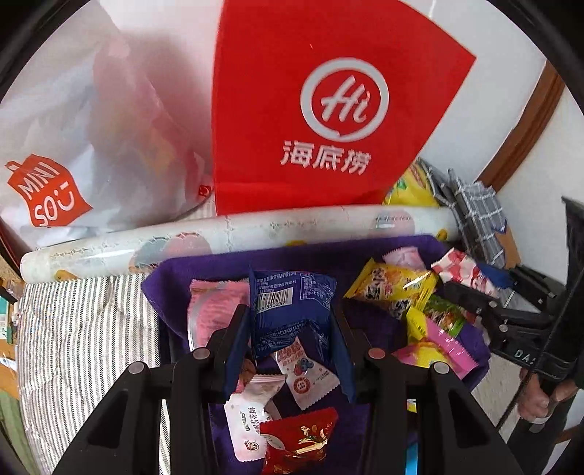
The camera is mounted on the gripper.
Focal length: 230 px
From where the camera is, is the spot at pixel (338, 81) the more distant one compared to the spot at pixel (164, 384)?
yes
Give me the direct distance from the spot at pixel (338, 81) to the spot at pixel (310, 285). (Unit: m) Tell me briefly.
Approximately 0.16 meters.
Which is nearest the camera out of the spot at pixel (369, 397) and the spot at pixel (332, 429)? Answer in a sentence.
The spot at pixel (369, 397) sits closer.
Could you work out the distance between the spot at pixel (164, 384) and the spot at pixel (268, 68)? (Unit: m) Tell me briefly.
Looks like 0.20 meters.
Tell me the distance from the viewpoint to the spot at pixel (310, 285). (Unit: m) Answer in a sentence.
The camera is 0.12 meters from the spot at pixel (310, 285).
How far would I have to move to get from the spot at pixel (332, 429) to the spot at pixel (128, 311) in a straight line? (Unit: m) Tell me briefly.
Close to 0.20 meters.
Give me the depth of the spot at pixel (128, 311). (Unit: m) Tell me briefly.
Around 0.17 meters.
